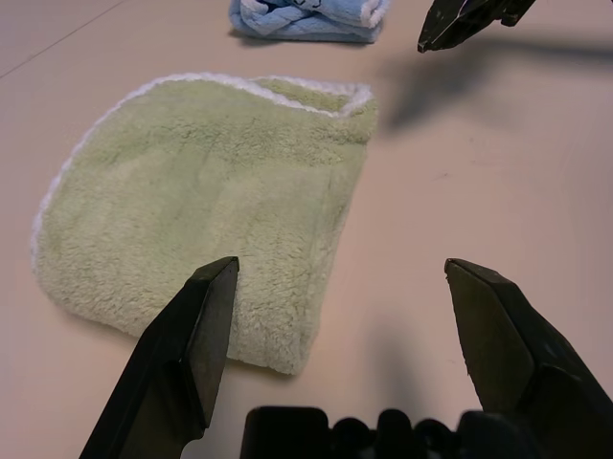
Prompt: delta depth the spot at (508, 49) vs the spot at (60, 163), in inches? Return JSON.
Response: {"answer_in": 3}

Prompt: delta depth the spot at (42, 181) vs the spot at (387, 290), in inches? Return JSON.
Response: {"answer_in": 3}

Prompt: Can you estimate how far the spot at (60, 163) is from the spot at (70, 383), in inches? Return JSON.
Response: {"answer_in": 7}

Prompt: Which of the spot at (584, 229) and the spot at (70, 383) is at the front, depth-wise? Return JSON.
Response: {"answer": "spot at (70, 383)"}

Prompt: How far off is the spot at (173, 158) from whoever took this picture, in inches? Return JSON.
Response: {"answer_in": 7}

Prompt: Find the real distance, not the image one, between the spot at (387, 290) and the spot at (173, 158). I need it in inches. Return JSON.
Response: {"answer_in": 5}

